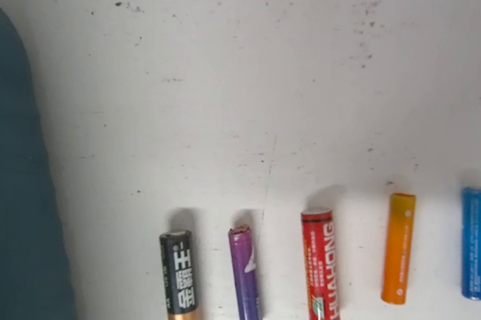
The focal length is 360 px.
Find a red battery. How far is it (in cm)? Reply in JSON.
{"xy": [318, 218], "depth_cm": 14.3}
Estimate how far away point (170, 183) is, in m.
0.159
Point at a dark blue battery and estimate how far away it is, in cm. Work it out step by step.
Pixel: (476, 198)
Edges: (476, 187), (476, 299)
Size in pixels = 299 − 187 = 112 px
True size ≈ 4.2 cm
Depth = focal length × true size / size in pixels = 360 × 4.2 / 112 = 13.5 cm
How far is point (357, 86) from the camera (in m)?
0.147
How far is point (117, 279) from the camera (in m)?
0.167
